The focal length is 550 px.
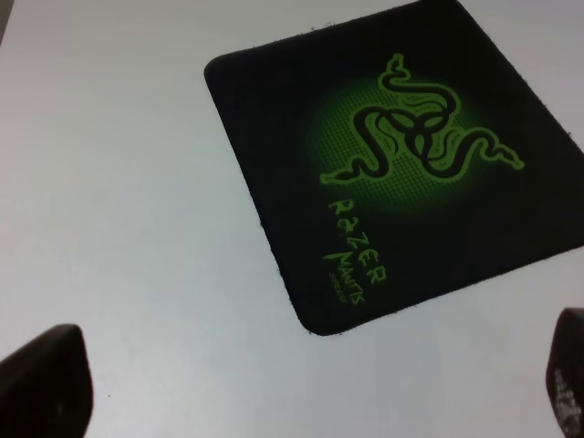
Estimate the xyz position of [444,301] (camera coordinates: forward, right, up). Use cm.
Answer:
(37.4, 9.9, -5.3)

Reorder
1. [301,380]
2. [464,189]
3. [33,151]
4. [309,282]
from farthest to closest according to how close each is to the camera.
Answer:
[33,151] > [464,189] > [309,282] > [301,380]

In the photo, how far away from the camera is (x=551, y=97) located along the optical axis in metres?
0.464

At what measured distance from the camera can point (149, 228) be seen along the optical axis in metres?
0.416

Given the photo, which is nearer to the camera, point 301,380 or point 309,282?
point 301,380

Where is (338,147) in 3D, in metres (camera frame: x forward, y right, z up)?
(0.445, 0.033, 0.061)

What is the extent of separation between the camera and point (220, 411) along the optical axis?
345 millimetres

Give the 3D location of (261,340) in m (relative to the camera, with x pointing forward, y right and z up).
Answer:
(0.367, -0.024, -0.078)

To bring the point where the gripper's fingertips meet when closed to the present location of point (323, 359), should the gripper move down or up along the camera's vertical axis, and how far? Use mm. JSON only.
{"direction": "down", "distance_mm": 58}

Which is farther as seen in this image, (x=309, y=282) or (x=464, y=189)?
(x=464, y=189)

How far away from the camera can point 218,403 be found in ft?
1.139

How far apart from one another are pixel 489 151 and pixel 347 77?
13.7 cm

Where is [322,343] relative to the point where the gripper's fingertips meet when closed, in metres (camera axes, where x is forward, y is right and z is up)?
(0.240, 0.013, -0.049)

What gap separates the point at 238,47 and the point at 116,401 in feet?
1.491

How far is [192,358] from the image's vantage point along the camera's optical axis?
363 millimetres

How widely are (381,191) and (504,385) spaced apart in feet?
1.030

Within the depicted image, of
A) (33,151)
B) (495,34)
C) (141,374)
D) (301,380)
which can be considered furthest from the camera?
(495,34)

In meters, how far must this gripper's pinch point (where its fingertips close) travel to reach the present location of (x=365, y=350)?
0.245

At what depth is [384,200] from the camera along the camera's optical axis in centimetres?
41.6

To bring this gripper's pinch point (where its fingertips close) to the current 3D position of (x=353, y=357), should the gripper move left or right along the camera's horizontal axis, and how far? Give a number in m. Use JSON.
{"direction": "right", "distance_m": 0.033}

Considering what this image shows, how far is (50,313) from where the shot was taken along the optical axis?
1.262ft

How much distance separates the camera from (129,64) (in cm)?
50.7

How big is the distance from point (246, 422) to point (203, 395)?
0.109 feet

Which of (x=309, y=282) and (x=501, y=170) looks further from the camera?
(x=501, y=170)

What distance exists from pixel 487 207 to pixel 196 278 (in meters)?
0.218

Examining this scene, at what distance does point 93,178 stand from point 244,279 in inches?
6.09

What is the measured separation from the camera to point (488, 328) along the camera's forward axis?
0.362 m
